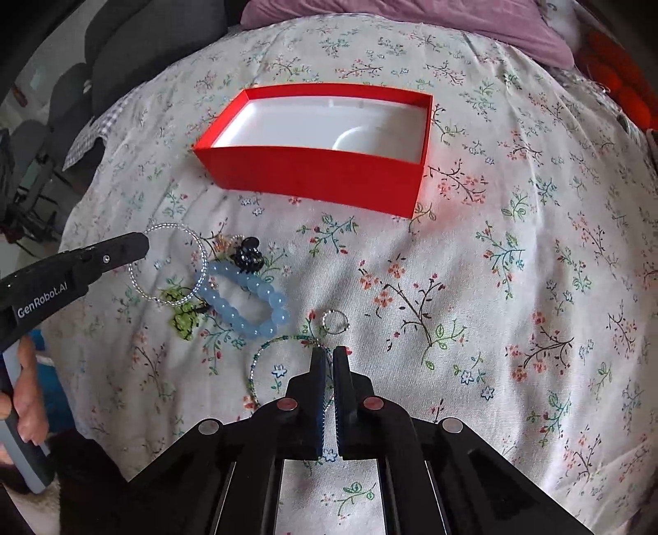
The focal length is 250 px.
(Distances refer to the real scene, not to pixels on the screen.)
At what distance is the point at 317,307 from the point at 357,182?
0.09 metres

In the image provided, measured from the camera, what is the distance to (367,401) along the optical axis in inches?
3.09

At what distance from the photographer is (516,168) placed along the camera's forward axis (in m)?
0.17

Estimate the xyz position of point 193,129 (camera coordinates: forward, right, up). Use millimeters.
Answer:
(252, -182, 214)

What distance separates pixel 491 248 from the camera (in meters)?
0.15

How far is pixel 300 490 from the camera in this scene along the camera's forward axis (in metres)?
0.12

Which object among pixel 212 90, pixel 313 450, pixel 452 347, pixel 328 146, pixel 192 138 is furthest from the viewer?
pixel 212 90

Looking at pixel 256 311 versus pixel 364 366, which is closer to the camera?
pixel 364 366

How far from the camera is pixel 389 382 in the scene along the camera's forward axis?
143 millimetres

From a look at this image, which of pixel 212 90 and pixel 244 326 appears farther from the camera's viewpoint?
pixel 212 90

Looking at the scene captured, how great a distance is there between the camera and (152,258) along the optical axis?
0.664ft

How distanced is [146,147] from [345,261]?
0.38 m

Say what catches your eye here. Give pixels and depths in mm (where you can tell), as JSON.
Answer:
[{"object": "blue beads", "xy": [246, 301], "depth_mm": 179}, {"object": "green charm", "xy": [185, 318], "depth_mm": 176}, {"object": "black clip", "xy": [248, 255], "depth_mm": 175}, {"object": "clear bead ring", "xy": [168, 264]}, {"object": "green bead ring", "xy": [268, 349]}, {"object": "small silver ring", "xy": [335, 320]}]

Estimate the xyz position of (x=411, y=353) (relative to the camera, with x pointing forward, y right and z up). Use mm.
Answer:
(147, 50, -39)

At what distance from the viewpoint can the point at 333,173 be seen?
155 mm

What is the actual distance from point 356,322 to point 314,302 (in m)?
0.03

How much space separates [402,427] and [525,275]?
15.8 centimetres

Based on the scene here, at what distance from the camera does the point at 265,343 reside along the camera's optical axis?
16.7 cm
